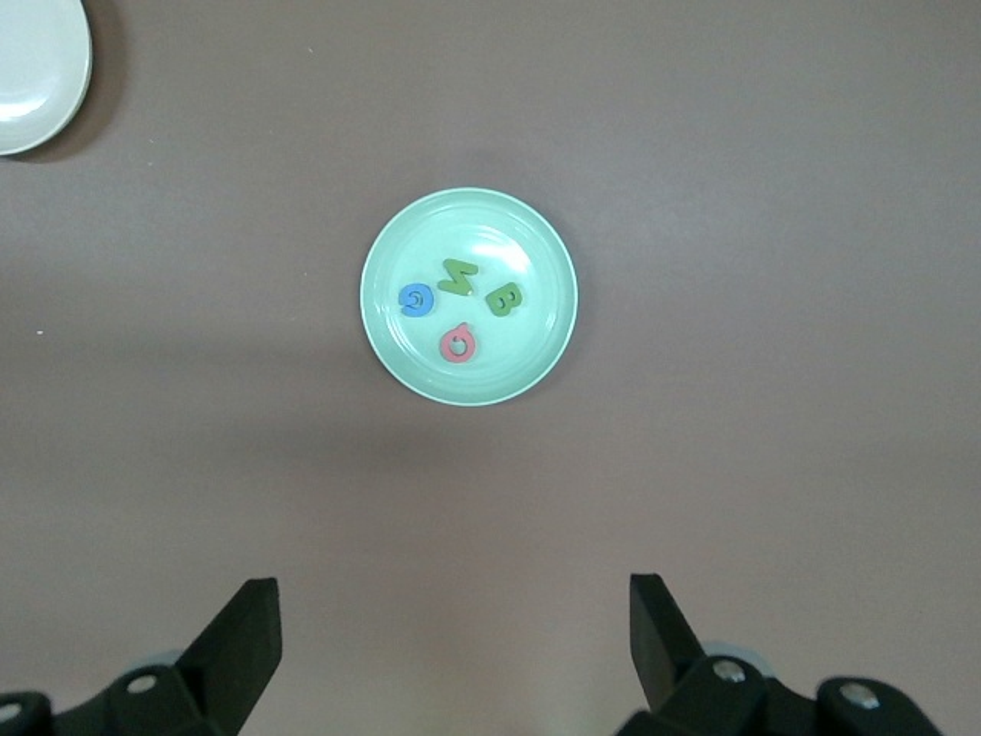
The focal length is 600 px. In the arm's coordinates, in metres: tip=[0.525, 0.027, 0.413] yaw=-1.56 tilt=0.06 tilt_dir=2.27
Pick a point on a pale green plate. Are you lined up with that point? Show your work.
Pale green plate: at (468, 279)
Spot straight below the gripper: (496, 367)
Error right in the image ≈ -0.026 m
Error up in the image ≈ 0.084 m
Image right, in the arm's axes = (cos(yaw), sin(yaw)) = (cos(-1.56), sin(-1.56)) = (0.011, -1.000)
Image up, in the arm's axes = (-sin(yaw), cos(yaw)) = (1.000, 0.011)
Move = error right × image right + error up × image up = -0.026 × (0.011, -1.000) + 0.084 × (1.000, 0.011) = (0.084, 0.027) m
Target = tip + move = (0.525, 0.027) + (0.084, 0.027) = (0.609, 0.054) m
Distance to move = √(0.084² + 0.027²) = 0.088 m
Lined up (within 0.02 m)? 0.088 ≥ 0.02, so no
